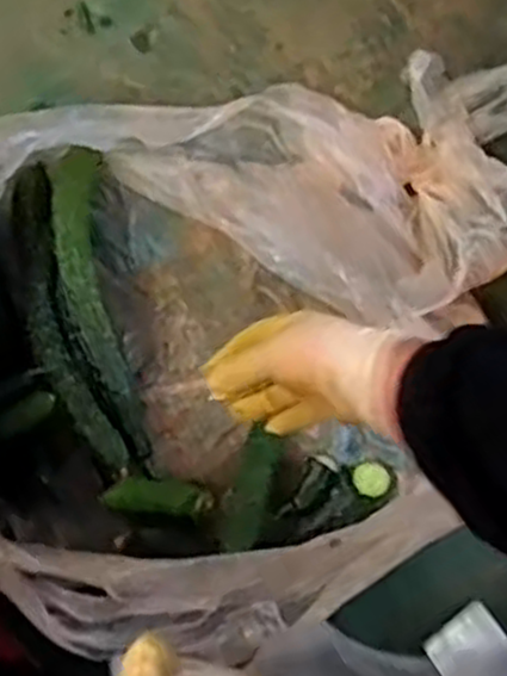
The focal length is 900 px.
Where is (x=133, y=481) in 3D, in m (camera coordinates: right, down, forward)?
(-0.104, 0.122, 0.775)

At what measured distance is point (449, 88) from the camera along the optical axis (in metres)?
0.857

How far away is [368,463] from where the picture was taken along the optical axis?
0.781 metres

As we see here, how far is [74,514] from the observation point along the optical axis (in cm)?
75.5

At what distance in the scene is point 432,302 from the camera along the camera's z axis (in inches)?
28.01

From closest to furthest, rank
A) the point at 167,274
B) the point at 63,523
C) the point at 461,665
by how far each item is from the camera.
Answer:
the point at 461,665 → the point at 63,523 → the point at 167,274

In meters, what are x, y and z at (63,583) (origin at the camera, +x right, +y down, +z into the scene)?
(-0.136, 0.175, 0.644)

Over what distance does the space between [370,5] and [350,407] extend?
542mm

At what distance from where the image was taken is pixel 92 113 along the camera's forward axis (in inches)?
30.21

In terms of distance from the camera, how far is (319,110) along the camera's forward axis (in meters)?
0.806

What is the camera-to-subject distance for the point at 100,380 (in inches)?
30.18

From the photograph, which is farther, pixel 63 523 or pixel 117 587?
pixel 63 523

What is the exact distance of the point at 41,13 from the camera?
914 millimetres

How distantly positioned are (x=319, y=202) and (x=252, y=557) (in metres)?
0.332

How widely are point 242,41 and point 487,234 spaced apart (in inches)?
13.03

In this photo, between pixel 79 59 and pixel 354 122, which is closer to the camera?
pixel 354 122

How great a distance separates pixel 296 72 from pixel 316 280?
242 mm

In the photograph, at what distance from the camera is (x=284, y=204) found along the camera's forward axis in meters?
0.838

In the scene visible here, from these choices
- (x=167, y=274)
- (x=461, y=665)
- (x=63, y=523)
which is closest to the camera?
(x=461, y=665)

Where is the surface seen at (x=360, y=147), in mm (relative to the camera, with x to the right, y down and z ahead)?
(96, -172, 811)

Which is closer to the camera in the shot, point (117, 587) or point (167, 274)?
point (117, 587)

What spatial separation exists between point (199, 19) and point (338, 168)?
0.830 ft

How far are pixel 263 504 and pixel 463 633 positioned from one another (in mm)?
188
